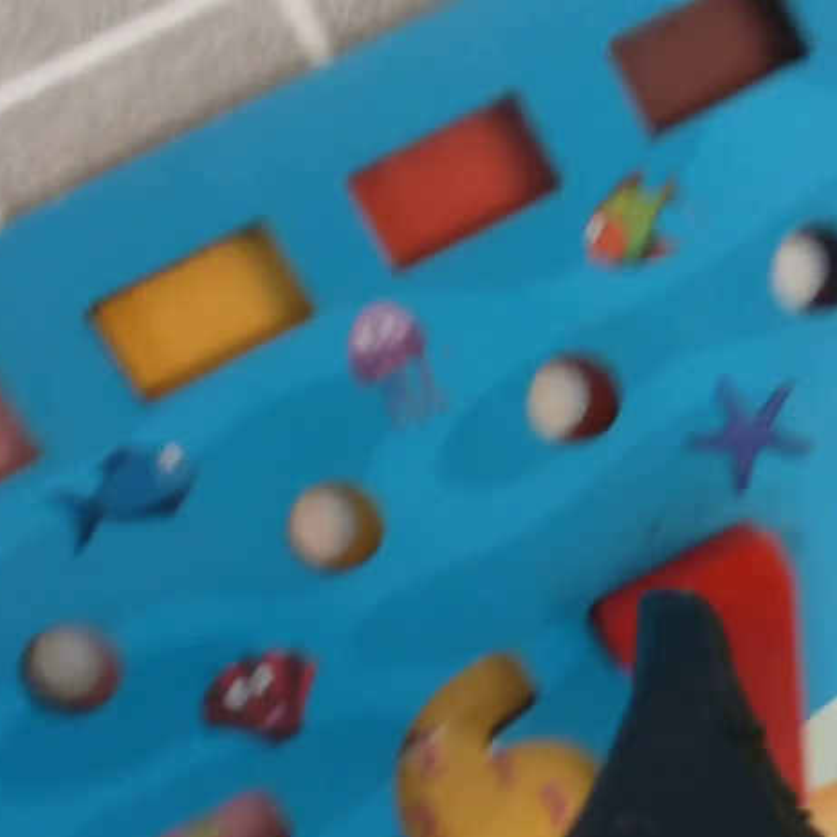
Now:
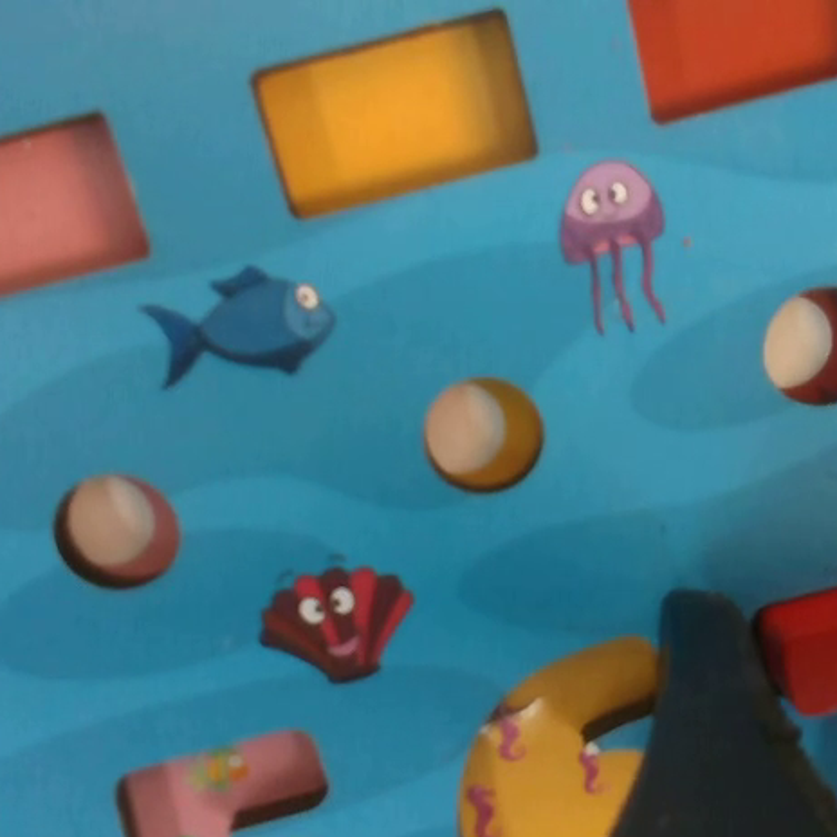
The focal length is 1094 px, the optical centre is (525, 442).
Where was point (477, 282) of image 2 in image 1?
[298, 414]
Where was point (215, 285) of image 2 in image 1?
[98, 466]
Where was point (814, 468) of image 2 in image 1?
[595, 489]
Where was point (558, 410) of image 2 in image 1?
[387, 494]
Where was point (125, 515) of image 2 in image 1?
[76, 654]
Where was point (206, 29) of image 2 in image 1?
[46, 283]
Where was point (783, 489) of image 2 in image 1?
[577, 511]
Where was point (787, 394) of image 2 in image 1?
[562, 438]
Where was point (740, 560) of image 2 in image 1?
[559, 573]
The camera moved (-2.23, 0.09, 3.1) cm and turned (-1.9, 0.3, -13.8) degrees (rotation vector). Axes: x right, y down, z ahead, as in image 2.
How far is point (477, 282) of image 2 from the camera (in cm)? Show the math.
In image 1: (298, 414)
Lens distortion: small
Corrected for the turn = (298, 414) rotated by (1.9, -0.3, 13.8) degrees = (309, 324)
Shift in x = 309 − 477 = -168 px
Pixels from centre = 309 − 525 = -216 px
Depth = (focal length × move right − pixels from centre × move ahead) ÷ shift = (1094 × (-2.23) − (-216) × 3.1) ÷ (-168) = (-2439.62 − (-669.6)) ÷ (-168) = -1770.02 ÷ (-168) = 10.5 cm
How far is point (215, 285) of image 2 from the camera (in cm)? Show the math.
In image 1: (98, 466)
Lens distortion: small
Corrected for the turn = (98, 466) rotated by (1.9, -0.3, 13.8) degrees = (102, 326)
Shift in x = 102 − 215 = -113 px
Pixels from centre = 102 − 525 = -423 px
Depth = (focal length × move right − pixels from centre × move ahead) ÷ shift = (1094 × (-2.23) − (-423) × 3.1) ÷ (-113) = (-2439.62 − (-1311.3)) ÷ (-113) = -1128.32 ÷ (-113) = 10.0 cm
